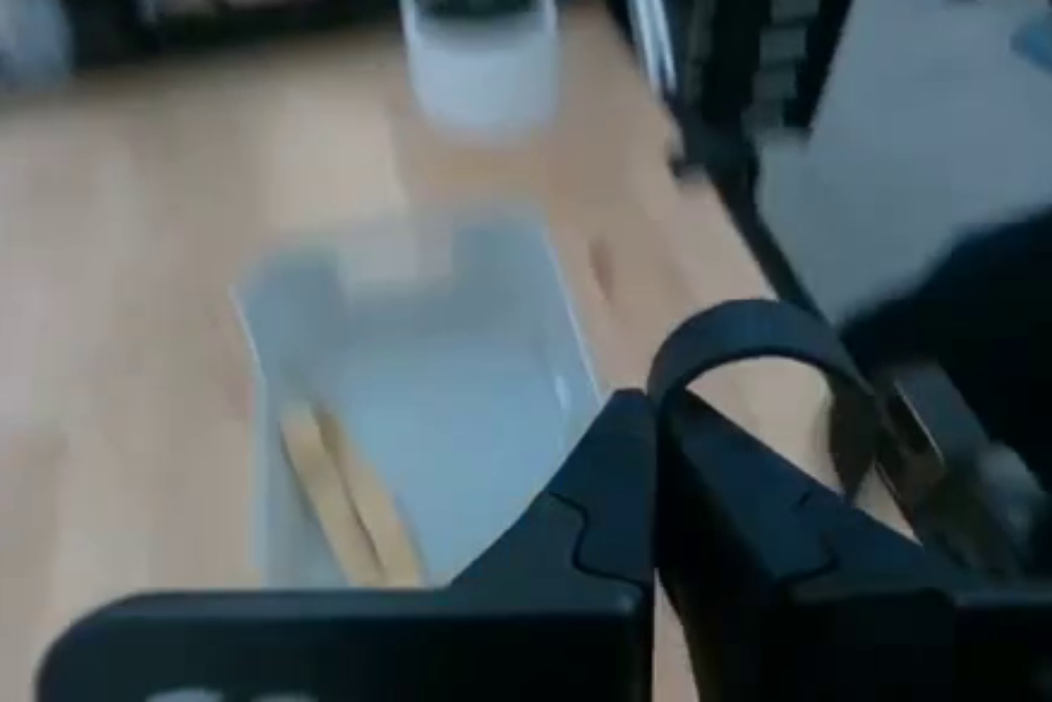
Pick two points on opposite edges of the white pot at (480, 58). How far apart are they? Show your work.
True size: about 9.3 cm
Edges: (411, 69), (556, 49)
Size in pixels = sqrt((556 - 411)^2 + (69 - 49)^2) = 146 px
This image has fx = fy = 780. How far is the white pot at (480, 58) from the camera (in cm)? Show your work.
Distance from the camera = focal length * true size / size in pixels = 780 * 9.3 / 146 = 49.7 cm
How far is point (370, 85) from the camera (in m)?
0.55
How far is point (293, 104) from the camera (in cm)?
53.4
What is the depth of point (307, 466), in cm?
33.3
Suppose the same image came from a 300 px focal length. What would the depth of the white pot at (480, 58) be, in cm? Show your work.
Distance from the camera = focal length * true size / size in pixels = 300 * 9.3 / 146 = 19.1 cm
